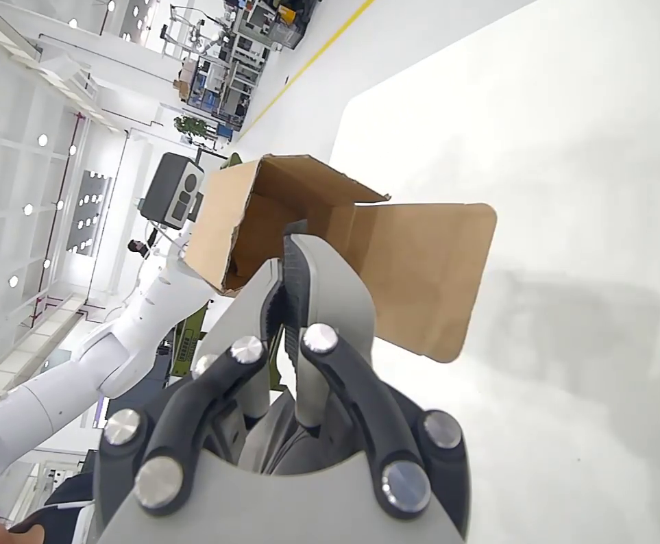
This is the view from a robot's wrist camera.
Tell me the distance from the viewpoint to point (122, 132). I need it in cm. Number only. 512.3
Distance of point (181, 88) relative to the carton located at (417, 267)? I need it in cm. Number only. 505.0
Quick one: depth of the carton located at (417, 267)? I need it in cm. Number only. 18.6
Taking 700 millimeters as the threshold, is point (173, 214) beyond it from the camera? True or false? false
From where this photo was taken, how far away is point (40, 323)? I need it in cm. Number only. 467.9
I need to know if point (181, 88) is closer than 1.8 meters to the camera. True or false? false
